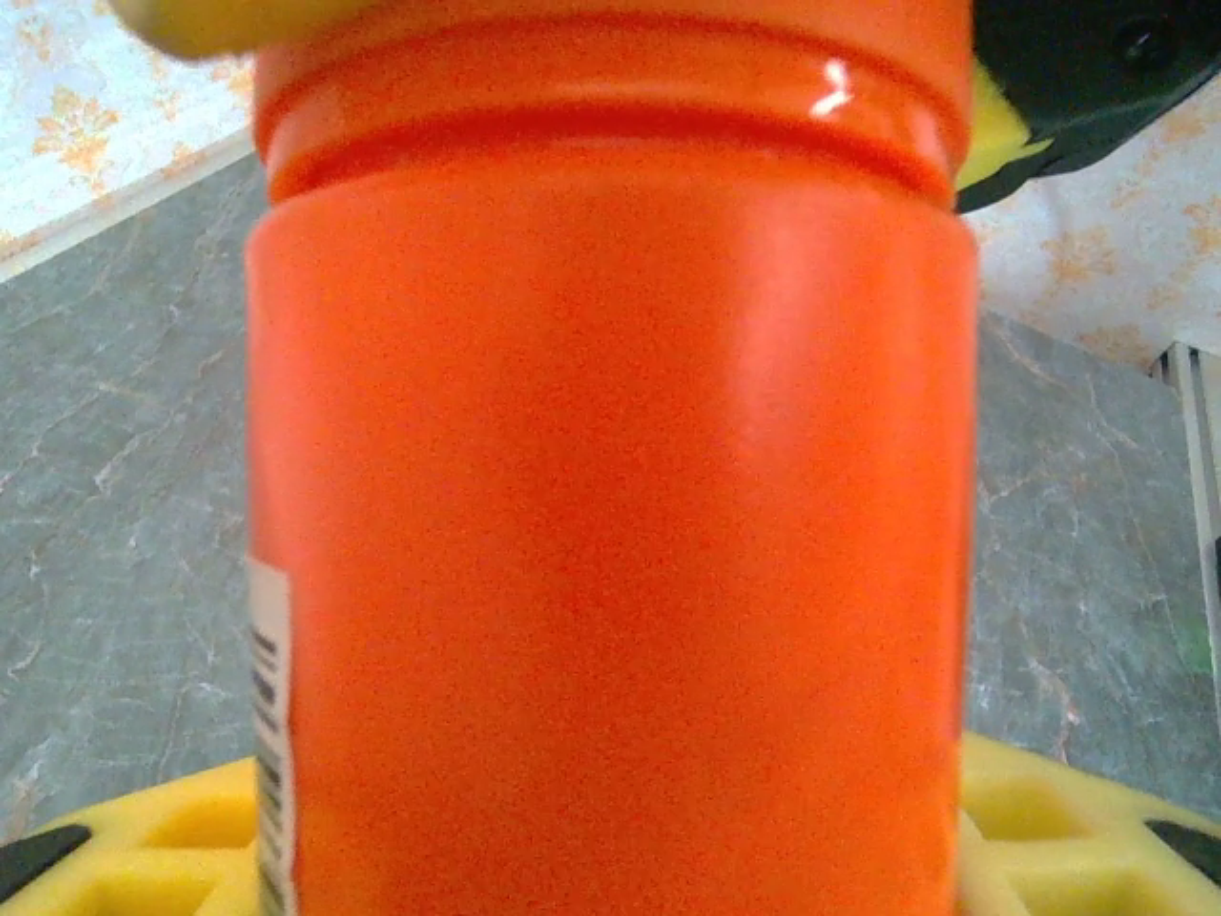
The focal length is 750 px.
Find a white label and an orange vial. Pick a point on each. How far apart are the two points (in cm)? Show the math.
White label: at (269, 582), depth ~ 5.6 cm
Orange vial: at (613, 271), depth ~ 4.6 cm
Gap in the image plane ~ 3.3 cm
Depth gap = 5.6 - 4.6 = 1.0 cm
Total distance = sqrt(gap in the image plane**2 + depth gap**2) = sqrt(3.3**2 + 1.0**2) = 3.4 cm
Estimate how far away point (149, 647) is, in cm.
31.4
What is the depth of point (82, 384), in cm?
39.5
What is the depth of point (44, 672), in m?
0.300
